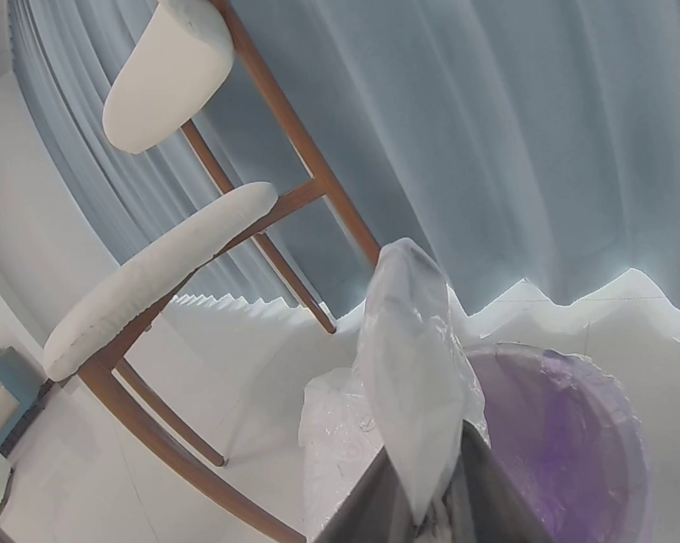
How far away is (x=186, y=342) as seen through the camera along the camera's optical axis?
57.15 inches

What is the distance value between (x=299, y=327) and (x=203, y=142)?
0.57m

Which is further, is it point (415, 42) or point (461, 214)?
point (461, 214)

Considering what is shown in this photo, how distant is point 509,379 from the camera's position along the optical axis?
0.831 ft

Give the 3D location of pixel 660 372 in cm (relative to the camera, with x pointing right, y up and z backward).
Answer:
(44.0, -15.3, -31.0)

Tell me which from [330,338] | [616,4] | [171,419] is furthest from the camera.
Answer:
[330,338]

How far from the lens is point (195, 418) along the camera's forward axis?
920 mm

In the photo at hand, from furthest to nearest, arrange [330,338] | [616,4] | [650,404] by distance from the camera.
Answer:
1. [330,338]
2. [650,404]
3. [616,4]

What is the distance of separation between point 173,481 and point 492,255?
833 mm

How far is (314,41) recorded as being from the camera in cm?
51.5

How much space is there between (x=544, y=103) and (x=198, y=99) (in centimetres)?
55.5

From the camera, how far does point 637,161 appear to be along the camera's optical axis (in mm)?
313

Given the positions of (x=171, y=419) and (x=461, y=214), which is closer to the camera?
(x=461, y=214)

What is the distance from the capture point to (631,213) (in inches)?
14.68

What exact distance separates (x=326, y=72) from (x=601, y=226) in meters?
0.54

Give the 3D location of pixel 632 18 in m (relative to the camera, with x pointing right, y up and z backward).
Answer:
(0.294, 0.284, -0.203)

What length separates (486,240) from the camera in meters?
0.55

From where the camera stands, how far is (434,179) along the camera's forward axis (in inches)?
20.16

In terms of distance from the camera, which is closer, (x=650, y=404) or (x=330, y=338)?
(x=650, y=404)

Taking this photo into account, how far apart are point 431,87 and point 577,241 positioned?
1.097ft

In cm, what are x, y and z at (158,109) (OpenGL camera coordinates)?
(-32.9, 27.0, -52.8)

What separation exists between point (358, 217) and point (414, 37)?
0.950ft

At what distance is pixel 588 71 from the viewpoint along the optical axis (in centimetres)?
30.1
